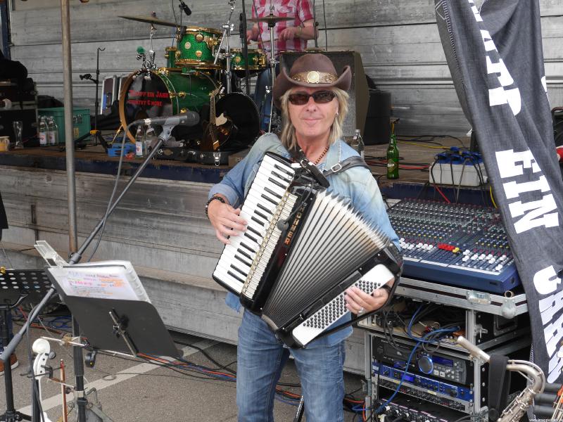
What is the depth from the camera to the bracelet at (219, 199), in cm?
246.0
